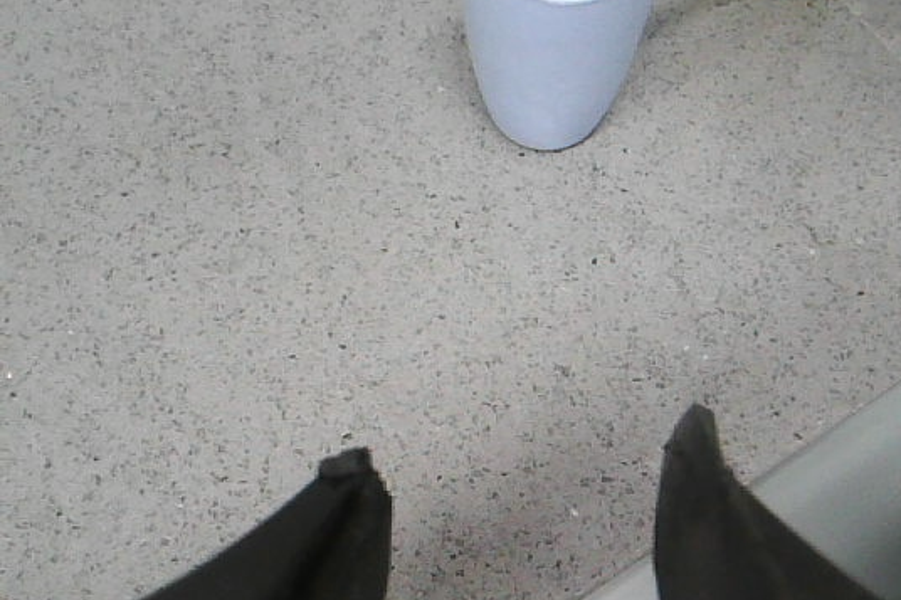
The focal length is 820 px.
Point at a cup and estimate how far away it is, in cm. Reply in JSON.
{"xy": [550, 46], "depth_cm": 29.6}
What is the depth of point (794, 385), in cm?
33.9
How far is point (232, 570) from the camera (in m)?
0.08
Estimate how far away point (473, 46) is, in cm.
33.0
